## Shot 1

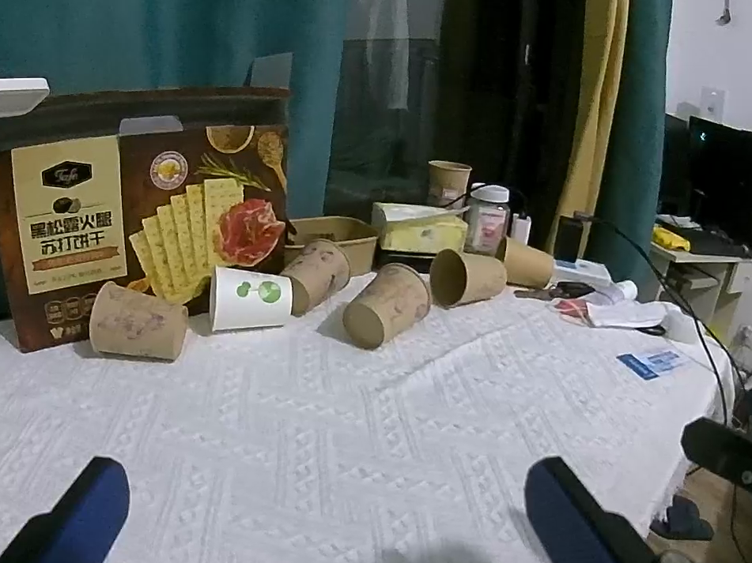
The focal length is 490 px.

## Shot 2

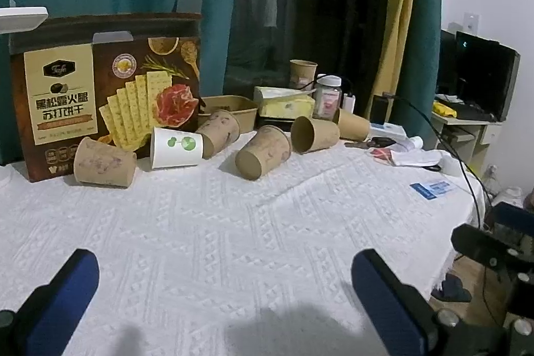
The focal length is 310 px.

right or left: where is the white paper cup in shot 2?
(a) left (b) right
(a) left
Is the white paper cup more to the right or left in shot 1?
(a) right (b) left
(b) left
